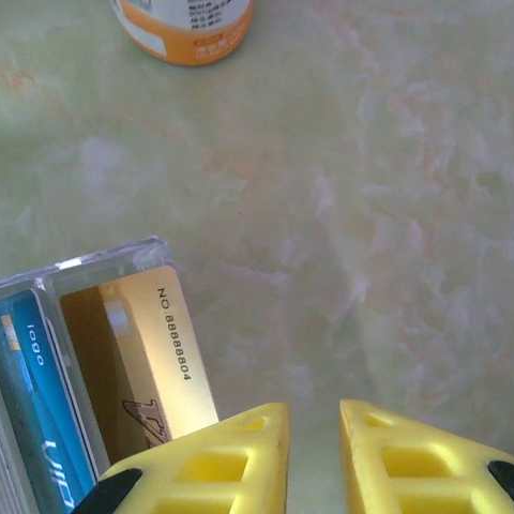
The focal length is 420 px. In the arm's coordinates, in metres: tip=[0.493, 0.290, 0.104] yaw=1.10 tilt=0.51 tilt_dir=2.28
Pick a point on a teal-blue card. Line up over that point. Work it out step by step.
Teal-blue card: at (20, 402)
Going straight down, the gripper lands at: (272, 353)
Error right in the image ≈ -0.081 m
Error up in the image ≈ -0.004 m
Image right, in the arm's axes = (cos(yaw), sin(yaw)) = (cos(1.10), sin(1.10)) = (0.454, 0.891)
Image up, in the arm's axes = (-sin(yaw), cos(yaw)) = (-0.891, 0.454)
Move = error right × image right + error up × image up = -0.081 × (0.454, 0.891) + (-0.004) × (-0.891, 0.454) = (-0.033, -0.074) m
Target = tip + move = (0.493, 0.290) + (-0.033, -0.074) = (0.460, 0.216) m
Length of the move = √((-0.033)² + (-0.074)²) = 0.081 m
Already lined up (within 0.02 m)? 0.081 ≥ 0.02, so no
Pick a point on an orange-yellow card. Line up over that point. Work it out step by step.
Orange-yellow card: at (144, 353)
Going straight down, the gripper lands at: (272, 353)
Error right in the image ≈ -0.041 m
Error up in the image ≈ 0.013 m
Image right, in the arm's axes = (cos(yaw), sin(yaw)) = (cos(1.10), sin(1.10)) = (0.454, 0.891)
Image up, in the arm's axes = (-sin(yaw), cos(yaw)) = (-0.891, 0.454)
Move = error right × image right + error up × image up = -0.041 × (0.454, 0.891) + 0.013 × (-0.891, 0.454) = (-0.030, -0.031) m
Target = tip + move = (0.493, 0.290) + (-0.030, -0.031) = (0.463, 0.259) m
Length of the move = √((-0.030)² + (-0.031)²) = 0.043 m
Already lined up (within 0.02 m)? 0.043 ≥ 0.02, so no
